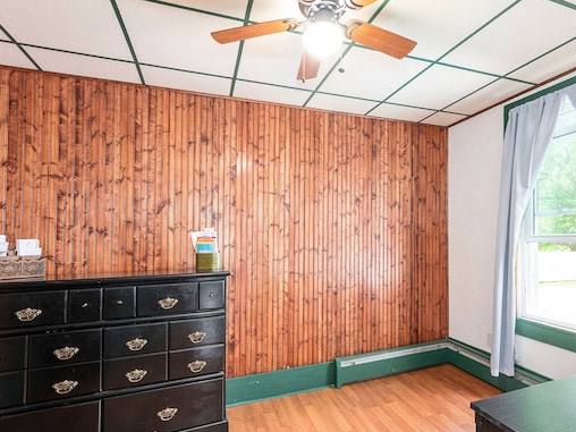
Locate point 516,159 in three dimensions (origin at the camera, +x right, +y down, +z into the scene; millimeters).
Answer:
(2053, -506, 2713)

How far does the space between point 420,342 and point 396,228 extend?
4.37 feet

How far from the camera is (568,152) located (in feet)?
8.24

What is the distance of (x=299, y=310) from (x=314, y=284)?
0.29 meters

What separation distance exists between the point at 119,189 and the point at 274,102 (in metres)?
1.58

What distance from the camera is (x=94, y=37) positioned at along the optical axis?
2.11 m

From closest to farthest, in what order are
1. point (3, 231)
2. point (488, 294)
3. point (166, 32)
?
point (166, 32)
point (3, 231)
point (488, 294)

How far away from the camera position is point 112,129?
8.96 feet

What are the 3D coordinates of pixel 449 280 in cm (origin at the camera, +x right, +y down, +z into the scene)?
(192, 77, 360)

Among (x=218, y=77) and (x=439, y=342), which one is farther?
(x=439, y=342)

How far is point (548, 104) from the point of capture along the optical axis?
2490mm

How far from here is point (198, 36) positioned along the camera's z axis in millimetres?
2070

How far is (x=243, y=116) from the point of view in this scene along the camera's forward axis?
9.93 ft

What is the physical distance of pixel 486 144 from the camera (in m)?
3.15

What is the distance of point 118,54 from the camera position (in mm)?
2301

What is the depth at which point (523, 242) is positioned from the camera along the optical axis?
9.21 ft

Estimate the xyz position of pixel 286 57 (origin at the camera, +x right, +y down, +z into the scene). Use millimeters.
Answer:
(-3, -1122, 2272)

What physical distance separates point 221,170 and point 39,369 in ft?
6.15

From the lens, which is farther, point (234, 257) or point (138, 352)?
point (234, 257)

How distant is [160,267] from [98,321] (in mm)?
707

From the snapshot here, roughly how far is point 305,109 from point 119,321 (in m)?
2.42

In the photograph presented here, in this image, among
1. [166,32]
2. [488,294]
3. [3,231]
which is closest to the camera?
[166,32]

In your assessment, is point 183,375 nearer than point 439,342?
Yes
